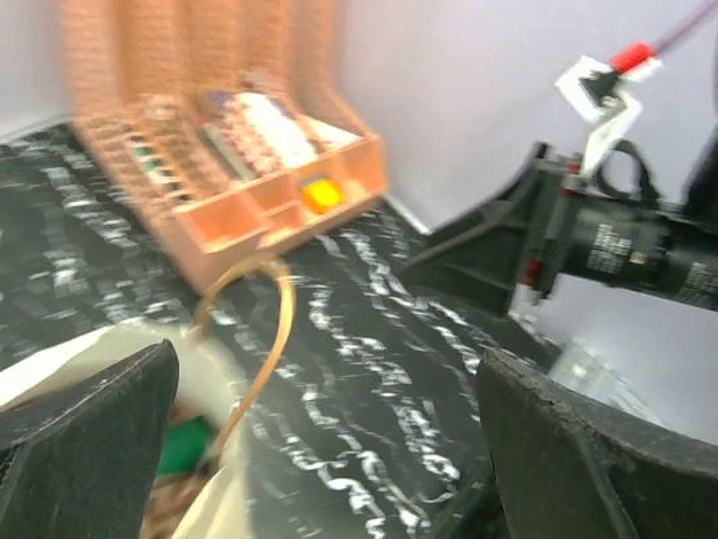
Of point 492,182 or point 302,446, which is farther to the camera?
point 492,182

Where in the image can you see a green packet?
(186,444)

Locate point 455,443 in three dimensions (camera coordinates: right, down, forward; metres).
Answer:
(0.118, 0.214, 0.644)

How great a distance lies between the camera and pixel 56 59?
2.124 feet

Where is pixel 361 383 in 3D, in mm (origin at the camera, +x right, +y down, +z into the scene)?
(3, 140, 642)

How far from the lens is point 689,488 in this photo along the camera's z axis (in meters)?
0.061

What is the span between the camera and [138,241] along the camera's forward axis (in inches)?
25.03

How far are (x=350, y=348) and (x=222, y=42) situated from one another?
0.420 m

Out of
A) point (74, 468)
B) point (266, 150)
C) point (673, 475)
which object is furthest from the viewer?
point (266, 150)

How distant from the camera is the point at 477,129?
73.9 centimetres

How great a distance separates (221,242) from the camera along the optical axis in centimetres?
66.6

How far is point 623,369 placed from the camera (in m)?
0.791

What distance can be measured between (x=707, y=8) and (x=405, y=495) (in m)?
0.583

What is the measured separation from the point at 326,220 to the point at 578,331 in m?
0.417

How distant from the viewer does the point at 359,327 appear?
2.253 feet

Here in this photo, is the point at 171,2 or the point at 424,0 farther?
the point at 424,0

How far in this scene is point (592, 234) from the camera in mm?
331

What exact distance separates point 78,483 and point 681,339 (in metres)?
0.789
